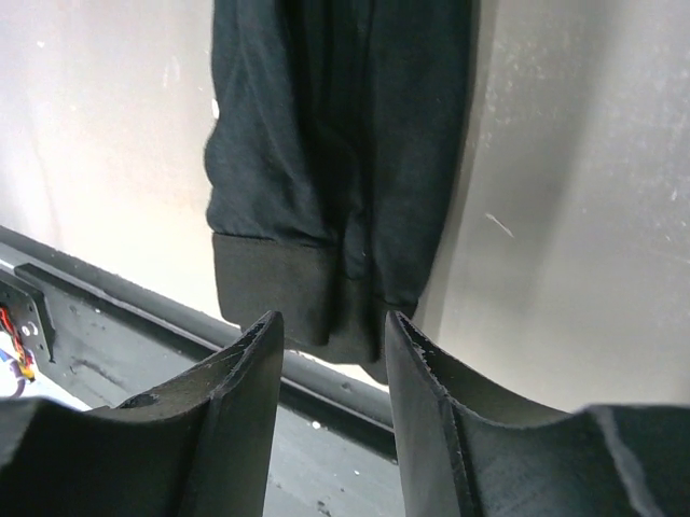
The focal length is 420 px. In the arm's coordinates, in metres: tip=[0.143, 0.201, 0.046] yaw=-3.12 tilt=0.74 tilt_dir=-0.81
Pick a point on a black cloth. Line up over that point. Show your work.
Black cloth: pixel (334, 142)
Going straight down, the gripper lands at: (364, 297)
Gap right in the picture ≈ -0.011 m
Gap up in the picture ≈ 0.059 m
Picture right, in the arm's axes = (cos(yaw), sin(yaw)) = (cos(-3.12), sin(-3.12)) = (-1.000, -0.022)
Picture up, in the arm's axes = (-sin(yaw), cos(yaw)) = (0.022, -1.000)
Move = gap right × picture right + gap up × picture up = -0.011 × (-1.000, -0.022) + 0.059 × (0.022, -1.000) = (0.012, -0.059) m
New position = tip + move = (0.143, 0.201) + (0.012, -0.059) = (0.155, 0.142) m
Distance to move = √(0.012² + (-0.059)²) = 0.060 m
Already lined up (within 0.02 m)? 0.060 ≥ 0.02, so no
